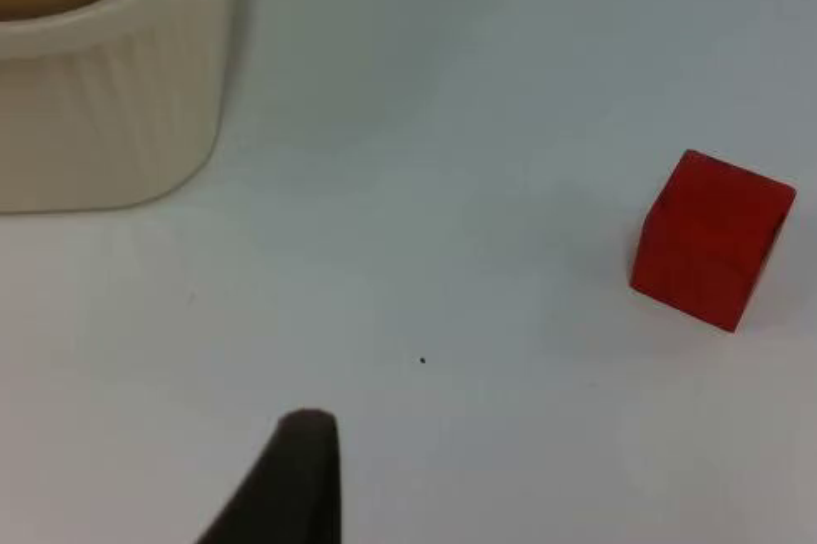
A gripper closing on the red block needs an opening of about 5.0 cm.
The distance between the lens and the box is 43.9 cm.
